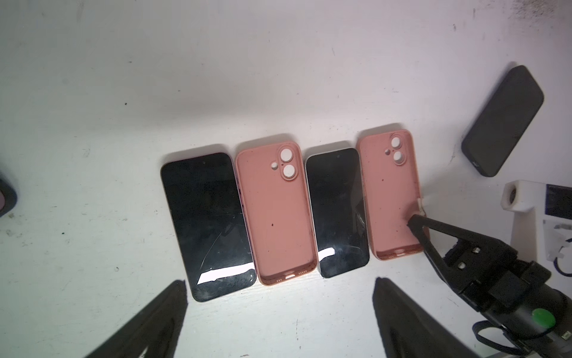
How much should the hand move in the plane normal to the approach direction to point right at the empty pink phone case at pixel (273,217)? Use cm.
1.0 cm left, then 5.9 cm down
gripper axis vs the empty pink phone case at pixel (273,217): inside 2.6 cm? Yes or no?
no
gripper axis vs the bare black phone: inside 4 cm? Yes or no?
no
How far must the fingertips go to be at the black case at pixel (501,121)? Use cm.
roughly 40.4 cm
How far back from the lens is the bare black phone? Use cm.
roughly 21.8 cm
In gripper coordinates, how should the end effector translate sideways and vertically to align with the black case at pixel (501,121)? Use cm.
32.6 cm right, then 2.2 cm up
